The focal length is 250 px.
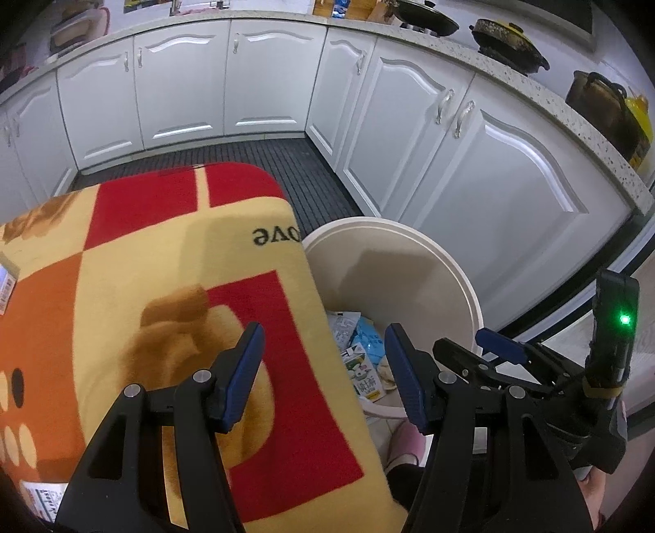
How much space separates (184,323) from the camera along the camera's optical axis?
14.9 cm

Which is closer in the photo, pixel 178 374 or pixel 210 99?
pixel 178 374

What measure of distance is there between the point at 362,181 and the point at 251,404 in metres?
0.91

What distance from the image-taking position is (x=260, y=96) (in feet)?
3.42

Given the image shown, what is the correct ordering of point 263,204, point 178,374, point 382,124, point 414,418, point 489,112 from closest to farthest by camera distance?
point 414,418 → point 178,374 → point 263,204 → point 489,112 → point 382,124

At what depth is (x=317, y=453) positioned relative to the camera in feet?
0.39

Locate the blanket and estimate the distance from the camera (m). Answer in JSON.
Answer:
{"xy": [172, 287], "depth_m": 0.161}

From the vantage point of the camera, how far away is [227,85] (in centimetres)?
91.7

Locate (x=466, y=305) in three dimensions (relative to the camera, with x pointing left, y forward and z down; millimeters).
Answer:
(-201, 312, 53)

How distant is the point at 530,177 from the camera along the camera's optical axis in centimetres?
34.7

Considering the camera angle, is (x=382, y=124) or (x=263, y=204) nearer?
(x=263, y=204)

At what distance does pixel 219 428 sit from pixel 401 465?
58.8 cm

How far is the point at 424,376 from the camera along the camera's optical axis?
78mm

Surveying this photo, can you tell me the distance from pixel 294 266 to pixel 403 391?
13.4 cm

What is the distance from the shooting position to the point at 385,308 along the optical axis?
473 millimetres

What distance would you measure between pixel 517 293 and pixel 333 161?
0.93 meters

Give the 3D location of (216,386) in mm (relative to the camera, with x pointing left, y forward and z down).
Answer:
(36, 73, 40)

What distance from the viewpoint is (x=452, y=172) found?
53.9cm
